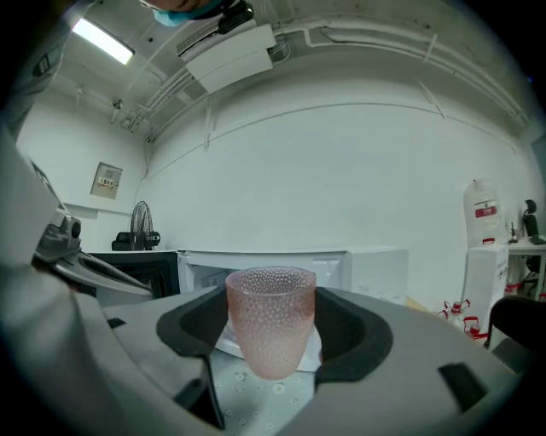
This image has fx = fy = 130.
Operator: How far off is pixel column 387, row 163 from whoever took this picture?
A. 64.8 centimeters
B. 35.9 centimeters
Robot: A. 64.8 centimeters
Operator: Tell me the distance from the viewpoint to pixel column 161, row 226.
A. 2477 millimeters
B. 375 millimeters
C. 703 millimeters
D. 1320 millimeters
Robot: D. 1320 millimeters
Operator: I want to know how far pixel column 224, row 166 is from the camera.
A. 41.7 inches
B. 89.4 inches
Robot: A. 41.7 inches
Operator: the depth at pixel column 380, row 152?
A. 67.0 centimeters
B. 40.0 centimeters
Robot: A. 67.0 centimeters
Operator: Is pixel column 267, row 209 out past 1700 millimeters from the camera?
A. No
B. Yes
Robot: A. No
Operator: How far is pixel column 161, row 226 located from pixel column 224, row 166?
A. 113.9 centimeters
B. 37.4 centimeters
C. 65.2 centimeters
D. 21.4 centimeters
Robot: A. 113.9 centimeters
